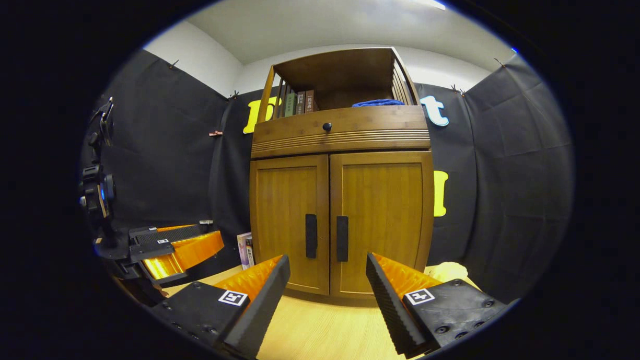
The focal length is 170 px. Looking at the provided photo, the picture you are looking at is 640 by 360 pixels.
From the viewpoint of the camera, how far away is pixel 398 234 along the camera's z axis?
1.212 ft

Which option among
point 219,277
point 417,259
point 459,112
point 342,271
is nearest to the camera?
point 417,259

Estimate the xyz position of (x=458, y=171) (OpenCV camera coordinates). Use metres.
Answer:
(0.889, -0.067, 0.802)

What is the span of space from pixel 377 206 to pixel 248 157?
84.5 cm

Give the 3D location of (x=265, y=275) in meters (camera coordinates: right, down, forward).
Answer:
(-0.043, 0.084, 0.106)

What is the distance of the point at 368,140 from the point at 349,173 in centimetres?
11.2

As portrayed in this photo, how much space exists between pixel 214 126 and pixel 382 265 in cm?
126.6

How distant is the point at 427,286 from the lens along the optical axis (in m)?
0.070

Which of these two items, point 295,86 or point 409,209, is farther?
point 295,86

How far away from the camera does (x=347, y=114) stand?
43.9 centimetres

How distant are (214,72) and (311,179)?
1.626 metres

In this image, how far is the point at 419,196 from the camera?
36.0 centimetres

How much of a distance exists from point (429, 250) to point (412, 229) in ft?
0.289

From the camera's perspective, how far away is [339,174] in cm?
42.7

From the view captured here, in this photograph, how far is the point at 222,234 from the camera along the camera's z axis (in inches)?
36.42

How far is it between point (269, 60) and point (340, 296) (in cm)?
231.0

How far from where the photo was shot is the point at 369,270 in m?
0.128

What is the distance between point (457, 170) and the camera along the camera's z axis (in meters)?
0.804

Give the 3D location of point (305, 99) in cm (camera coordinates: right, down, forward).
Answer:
(-7.3, -45.3, 73.7)

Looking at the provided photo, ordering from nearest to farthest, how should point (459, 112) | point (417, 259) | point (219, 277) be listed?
point (417, 259)
point (219, 277)
point (459, 112)

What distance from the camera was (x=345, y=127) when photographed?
43.6 centimetres

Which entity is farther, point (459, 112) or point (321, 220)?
point (459, 112)

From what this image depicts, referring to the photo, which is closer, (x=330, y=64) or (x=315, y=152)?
(x=315, y=152)
